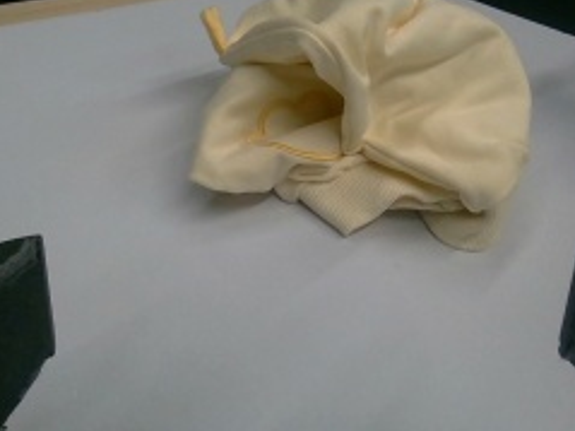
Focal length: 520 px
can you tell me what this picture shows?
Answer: a crumpled pale yellow piece of clothing with a ribbed edge and a yellow cord sits on a light grey table, with dark gripper parts at the left and right edges.
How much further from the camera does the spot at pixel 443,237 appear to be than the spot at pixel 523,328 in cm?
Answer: 3.5
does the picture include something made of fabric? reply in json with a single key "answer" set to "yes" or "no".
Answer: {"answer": "yes"}
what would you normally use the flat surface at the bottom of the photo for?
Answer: it's normally used for putting things on or working at.
